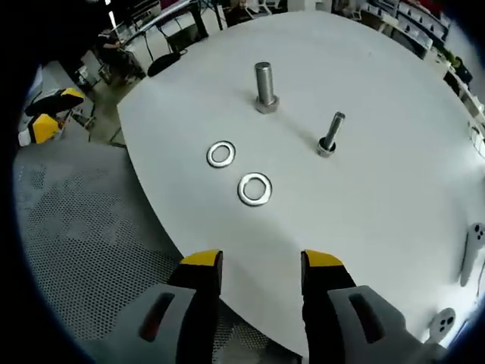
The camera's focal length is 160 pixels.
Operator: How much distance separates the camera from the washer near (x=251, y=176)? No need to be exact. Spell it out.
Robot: Seventeen centimetres
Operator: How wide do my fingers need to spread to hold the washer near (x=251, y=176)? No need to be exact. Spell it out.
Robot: Three centimetres
